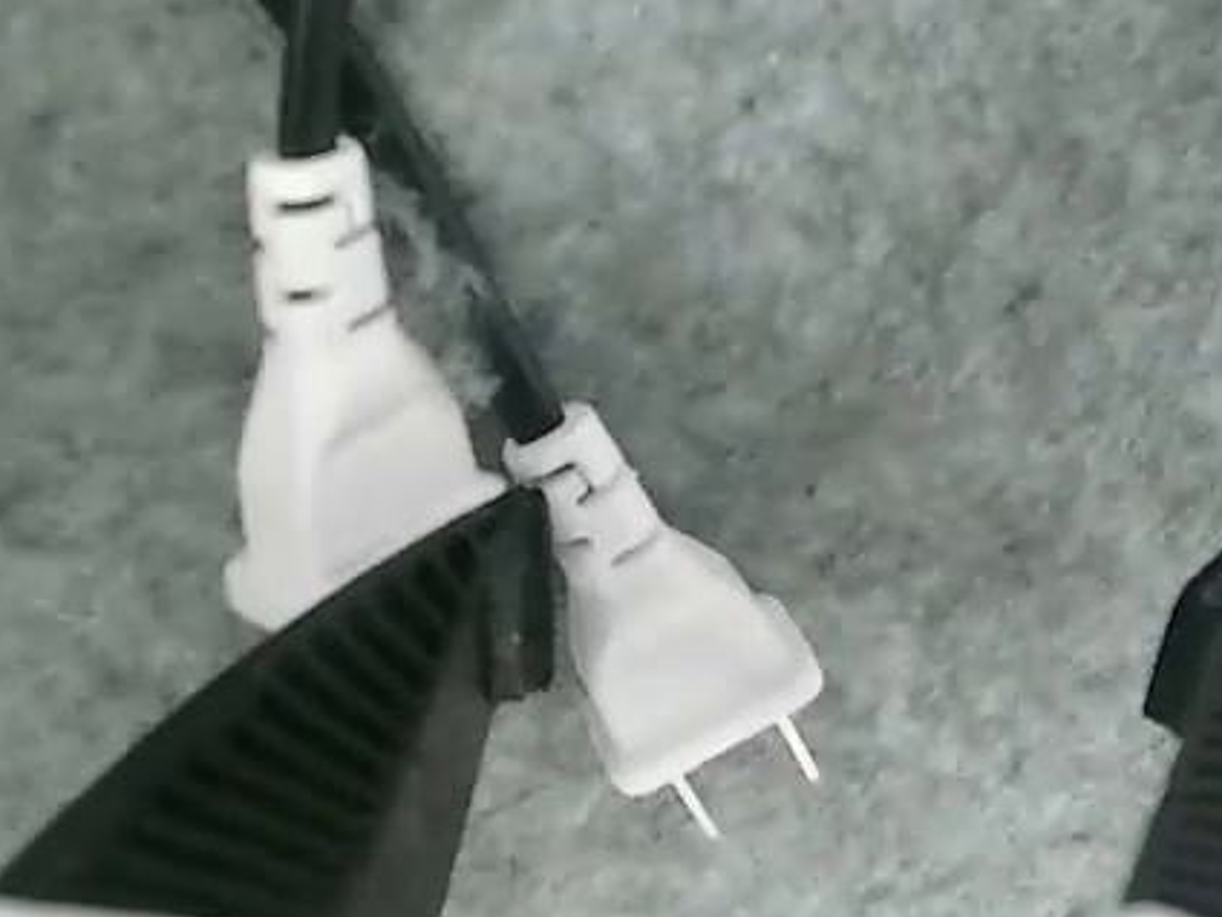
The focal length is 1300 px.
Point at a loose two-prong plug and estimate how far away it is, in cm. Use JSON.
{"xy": [675, 656], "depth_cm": 13.4}
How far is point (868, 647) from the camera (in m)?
0.160
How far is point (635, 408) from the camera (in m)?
0.137
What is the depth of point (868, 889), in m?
0.178
